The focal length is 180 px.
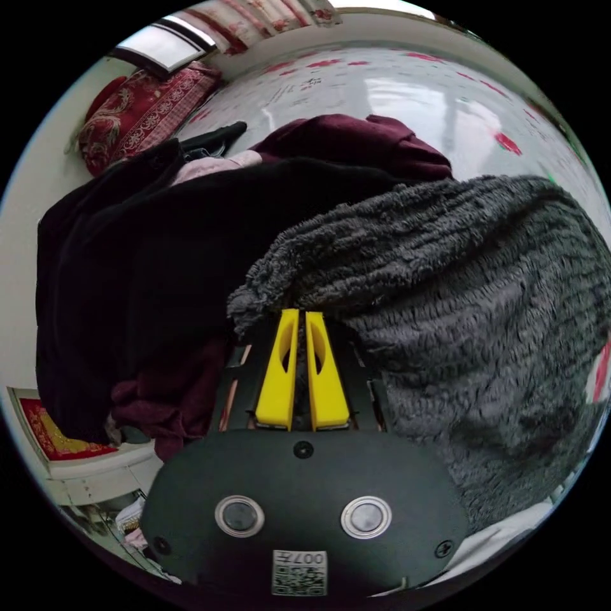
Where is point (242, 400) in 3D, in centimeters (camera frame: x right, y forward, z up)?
(-2.7, 6.5, -3.6)

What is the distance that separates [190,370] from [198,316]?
0.09 meters

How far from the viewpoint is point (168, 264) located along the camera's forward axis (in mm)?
184

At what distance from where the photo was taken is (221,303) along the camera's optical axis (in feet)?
0.71

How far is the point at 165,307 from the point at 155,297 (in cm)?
1.9

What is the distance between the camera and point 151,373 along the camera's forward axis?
0.659ft

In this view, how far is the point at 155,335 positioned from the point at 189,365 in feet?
0.22

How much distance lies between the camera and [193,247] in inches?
7.40

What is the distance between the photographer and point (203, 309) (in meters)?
0.21

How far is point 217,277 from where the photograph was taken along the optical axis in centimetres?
20.7

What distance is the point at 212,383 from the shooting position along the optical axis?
0.797ft

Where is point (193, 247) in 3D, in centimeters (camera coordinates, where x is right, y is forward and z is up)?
(-14.2, 18.9, 7.8)

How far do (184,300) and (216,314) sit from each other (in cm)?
4.5

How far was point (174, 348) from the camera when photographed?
8.01 inches

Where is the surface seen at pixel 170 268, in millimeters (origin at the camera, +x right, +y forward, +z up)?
(-174, 185, 53)

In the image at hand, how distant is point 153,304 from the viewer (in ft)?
0.59
